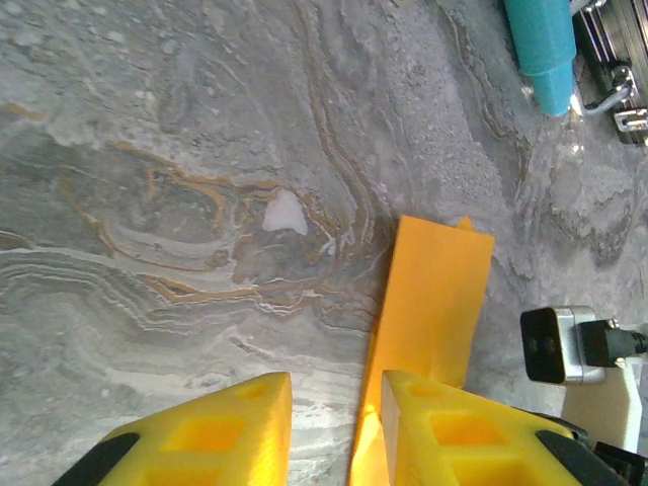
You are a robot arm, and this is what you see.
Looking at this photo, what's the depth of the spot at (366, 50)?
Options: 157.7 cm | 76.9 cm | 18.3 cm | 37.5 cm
18.3 cm
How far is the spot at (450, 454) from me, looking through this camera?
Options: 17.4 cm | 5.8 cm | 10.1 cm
5.8 cm
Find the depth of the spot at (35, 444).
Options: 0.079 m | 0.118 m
0.118 m
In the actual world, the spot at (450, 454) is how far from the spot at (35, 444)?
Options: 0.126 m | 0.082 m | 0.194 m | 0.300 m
0.126 m
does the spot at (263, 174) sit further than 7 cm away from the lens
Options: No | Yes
Yes
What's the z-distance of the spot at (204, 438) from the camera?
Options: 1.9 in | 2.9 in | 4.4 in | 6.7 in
2.9 in
